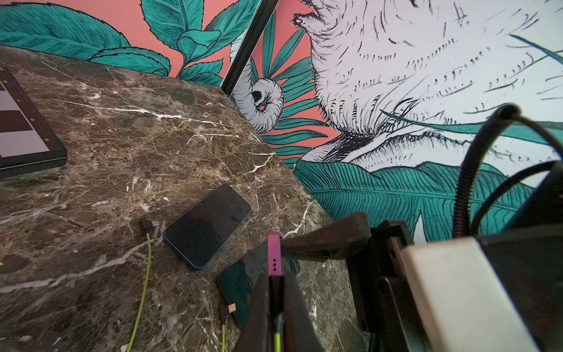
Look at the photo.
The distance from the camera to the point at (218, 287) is 25.8 centimeters.
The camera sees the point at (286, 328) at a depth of 6.5 centimeters.
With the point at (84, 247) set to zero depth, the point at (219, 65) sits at 45.8 centimeters.
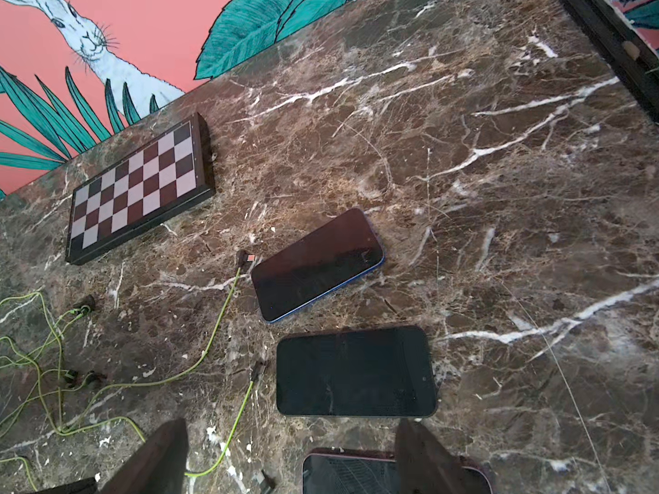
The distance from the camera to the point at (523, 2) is 39.8 centimeters.
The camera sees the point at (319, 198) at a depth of 37.8 centimeters.
